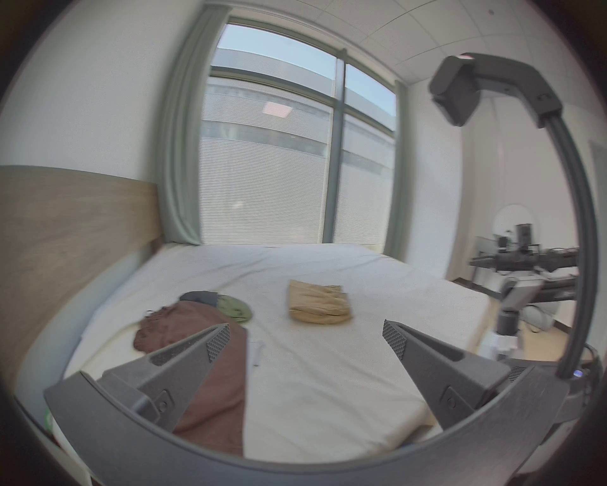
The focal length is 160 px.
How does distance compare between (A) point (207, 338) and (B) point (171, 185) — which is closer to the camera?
(A) point (207, 338)

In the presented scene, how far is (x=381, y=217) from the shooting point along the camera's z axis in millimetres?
2148

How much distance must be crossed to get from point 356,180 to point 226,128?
4.946 ft

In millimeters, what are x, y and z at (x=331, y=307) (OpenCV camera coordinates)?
(101, 227, 553)

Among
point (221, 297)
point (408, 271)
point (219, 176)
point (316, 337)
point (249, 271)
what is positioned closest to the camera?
point (316, 337)

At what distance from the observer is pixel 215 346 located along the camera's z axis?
0.237ft

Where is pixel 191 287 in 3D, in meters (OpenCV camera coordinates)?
(-0.473, 0.186, 0.598)

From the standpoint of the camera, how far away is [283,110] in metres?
1.389

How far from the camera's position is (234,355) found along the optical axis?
329 millimetres

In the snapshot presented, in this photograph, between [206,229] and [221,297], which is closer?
[221,297]

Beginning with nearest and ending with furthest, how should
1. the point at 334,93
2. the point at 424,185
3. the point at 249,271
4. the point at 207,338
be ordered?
the point at 207,338 → the point at 249,271 → the point at 334,93 → the point at 424,185

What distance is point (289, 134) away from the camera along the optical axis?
147.7 centimetres

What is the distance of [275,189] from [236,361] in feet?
4.895

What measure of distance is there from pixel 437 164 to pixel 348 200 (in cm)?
126.7

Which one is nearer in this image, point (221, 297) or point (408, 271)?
point (221, 297)

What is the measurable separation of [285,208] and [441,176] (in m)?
1.927

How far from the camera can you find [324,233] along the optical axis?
1873 mm

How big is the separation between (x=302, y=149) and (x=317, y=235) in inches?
37.61

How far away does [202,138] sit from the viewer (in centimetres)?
114.2

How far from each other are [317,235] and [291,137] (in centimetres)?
110.6

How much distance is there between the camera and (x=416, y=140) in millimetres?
1714

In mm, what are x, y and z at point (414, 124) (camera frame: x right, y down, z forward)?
(1540, -1643, 1682)

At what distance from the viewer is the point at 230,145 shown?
1279mm
